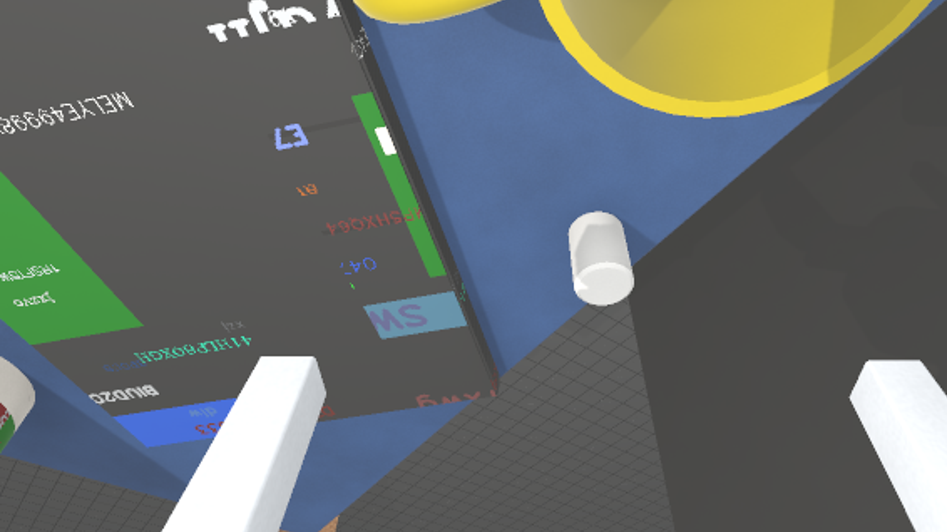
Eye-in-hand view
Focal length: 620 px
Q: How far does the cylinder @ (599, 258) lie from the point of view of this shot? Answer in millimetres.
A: Close to 199 mm.
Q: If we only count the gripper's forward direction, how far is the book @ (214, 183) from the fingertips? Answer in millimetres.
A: Looks like 100 mm.
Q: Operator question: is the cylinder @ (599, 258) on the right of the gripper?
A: Yes.
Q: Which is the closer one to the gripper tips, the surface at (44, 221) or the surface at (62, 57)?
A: Should be the surface at (62, 57).
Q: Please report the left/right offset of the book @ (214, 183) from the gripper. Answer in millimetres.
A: It comes to 109 mm to the left.
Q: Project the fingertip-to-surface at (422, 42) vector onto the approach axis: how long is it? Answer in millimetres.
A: It's 112 mm.
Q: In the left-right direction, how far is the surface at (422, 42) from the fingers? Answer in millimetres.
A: 41 mm to the left or so.
